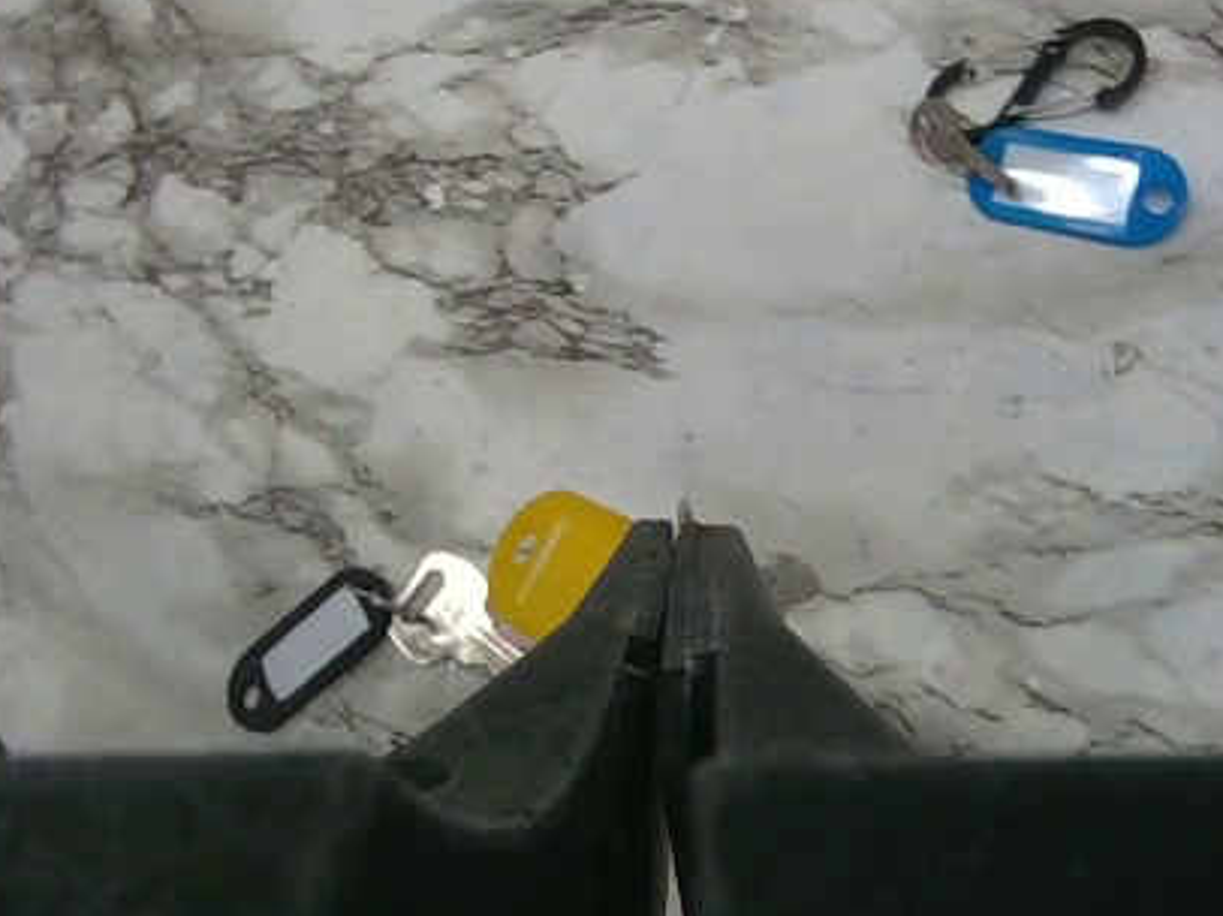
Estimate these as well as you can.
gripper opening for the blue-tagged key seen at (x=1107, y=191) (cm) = 2.1
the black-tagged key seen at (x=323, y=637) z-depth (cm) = 28.1
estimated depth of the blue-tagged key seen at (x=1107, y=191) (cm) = 26.0
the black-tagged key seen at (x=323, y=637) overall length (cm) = 4.9
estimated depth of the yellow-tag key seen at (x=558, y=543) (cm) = 17.0
